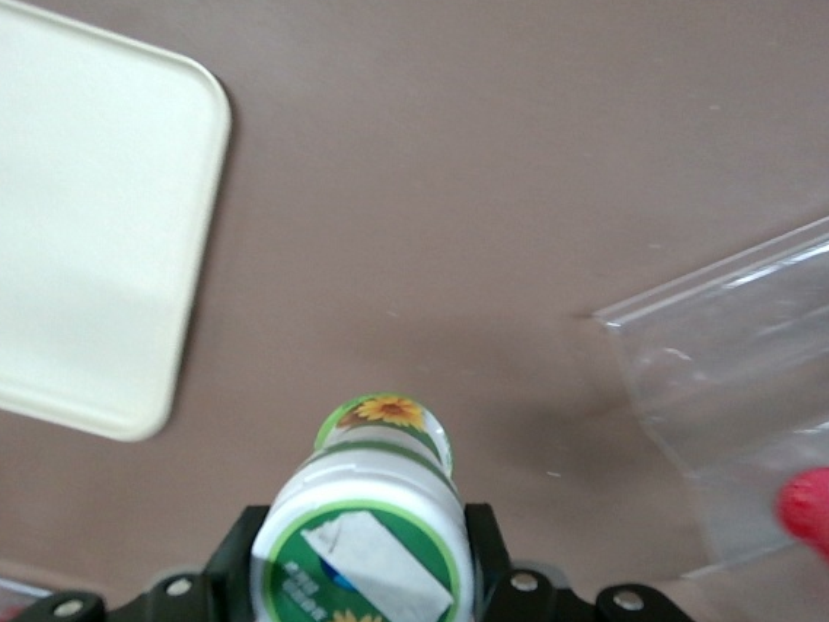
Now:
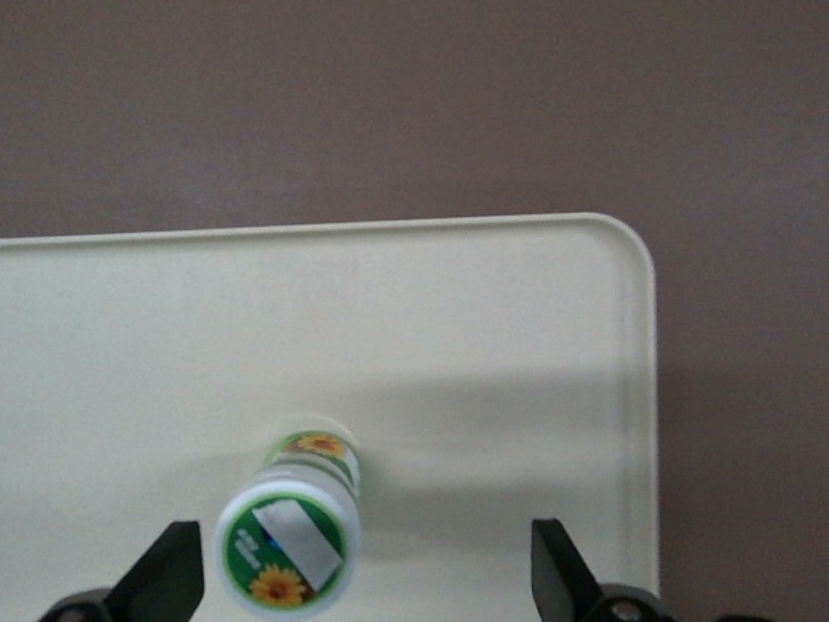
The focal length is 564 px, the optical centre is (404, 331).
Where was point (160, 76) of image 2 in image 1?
out of view
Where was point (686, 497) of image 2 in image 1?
[230, 312]
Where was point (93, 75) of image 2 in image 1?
out of view
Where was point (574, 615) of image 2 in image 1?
on the gripper
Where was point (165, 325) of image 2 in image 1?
out of view
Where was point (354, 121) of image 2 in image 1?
out of view
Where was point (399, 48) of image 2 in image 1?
out of view
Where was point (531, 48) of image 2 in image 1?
out of view
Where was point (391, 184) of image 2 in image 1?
out of view
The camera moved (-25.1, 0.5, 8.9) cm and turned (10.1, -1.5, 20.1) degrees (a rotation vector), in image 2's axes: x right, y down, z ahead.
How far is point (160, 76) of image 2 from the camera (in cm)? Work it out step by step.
Same point in image 1: out of view, so can't triangulate
Depth by eye ≈ 27.8 cm
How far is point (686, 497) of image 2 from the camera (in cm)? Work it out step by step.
Same point in image 1: (230, 312)
Lens distortion: small
With the camera's turn undone = (230, 312) rotated by (-10.1, 1.5, -20.1) degrees = (264, 469)
Shift in x = 264 − 686 = -422 px
Pixels from centre = 264 − 404 = -140 px
Depth = (focal length × move right − pixels from centre × move ahead) ÷ shift = (564 × (-25.1) − (-140) × 8.9) ÷ (-422) = (-14156.4 − (-1246)) ÷ (-422) = -12910.4 ÷ (-422) = 30.6 cm
